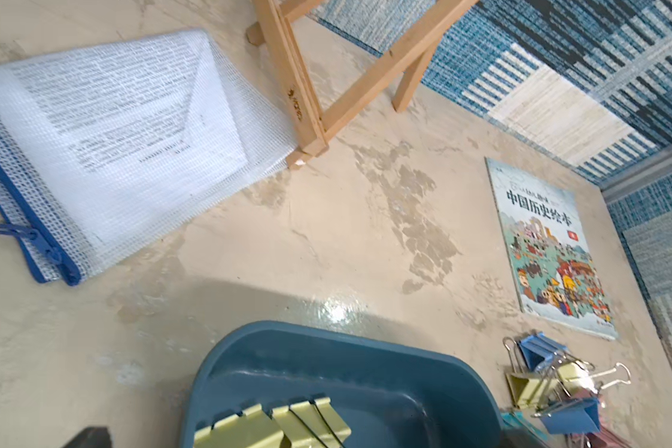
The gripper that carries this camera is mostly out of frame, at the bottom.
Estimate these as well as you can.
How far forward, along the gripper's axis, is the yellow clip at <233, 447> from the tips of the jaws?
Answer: About 96 millimeters.
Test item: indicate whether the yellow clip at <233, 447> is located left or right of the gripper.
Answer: Left.
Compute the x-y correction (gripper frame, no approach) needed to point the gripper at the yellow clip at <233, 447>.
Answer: 46 millimeters left / 138 millimeters down.
